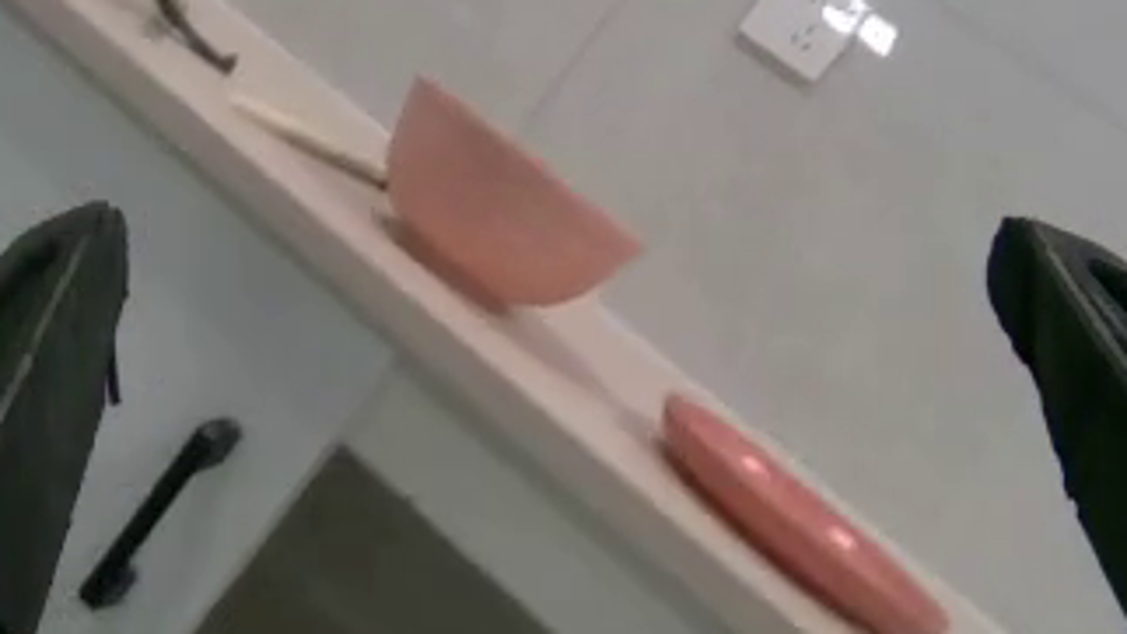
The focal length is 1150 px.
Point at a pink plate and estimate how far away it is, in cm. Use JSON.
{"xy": [761, 499], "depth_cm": 50.8}
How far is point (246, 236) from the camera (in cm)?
51.7
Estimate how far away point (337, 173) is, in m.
0.65
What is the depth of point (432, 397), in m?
0.49
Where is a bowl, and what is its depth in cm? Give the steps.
Location: (523, 243)
Endpoints: (392, 141), (584, 293)
Size in pixels = sqrt((584 - 392)**2 + (293 - 141)**2) = 245 px
True size ~ 12.4 cm
Depth = focal length * true size / size in pixels = 1150 * 12.4 / 245 = 58.2 cm
